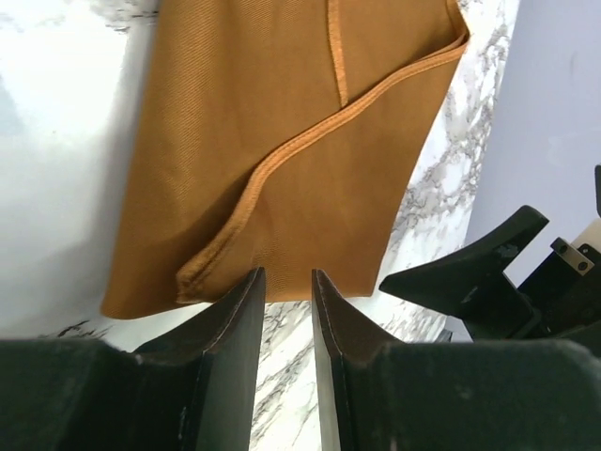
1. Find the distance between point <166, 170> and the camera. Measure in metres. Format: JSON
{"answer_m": 0.117}
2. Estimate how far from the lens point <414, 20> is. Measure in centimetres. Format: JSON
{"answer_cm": 24.5}
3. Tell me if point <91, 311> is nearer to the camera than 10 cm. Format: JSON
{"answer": false}
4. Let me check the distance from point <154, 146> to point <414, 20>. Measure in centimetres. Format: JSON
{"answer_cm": 21.2}
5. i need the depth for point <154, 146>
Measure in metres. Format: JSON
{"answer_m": 0.114}
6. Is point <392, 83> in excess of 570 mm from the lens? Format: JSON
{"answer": false}
